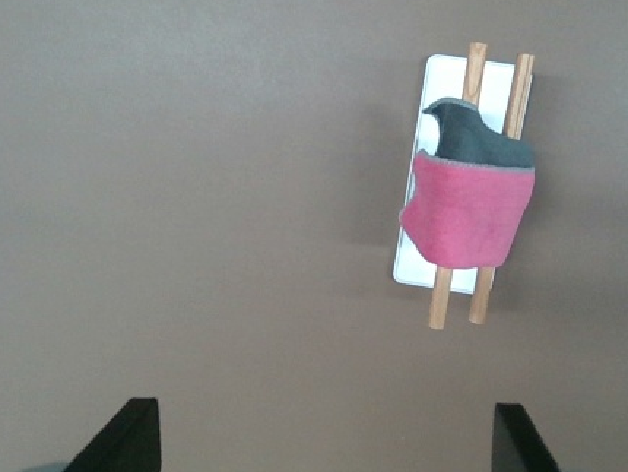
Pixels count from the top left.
the cloth near [471, 208] depth from viewpoint	45.5 cm
straight-line distance the cloth near [471, 208] to the point at [387, 399]	28.7 cm
3D distance between the point at [64, 291] and the point at [64, 269]	2.6 cm
estimated depth of the point at [64, 269]	66.8 cm
d(the point at [126, 411], the point at [41, 424])	65.8 cm
the point at [64, 291] depth	67.3 cm
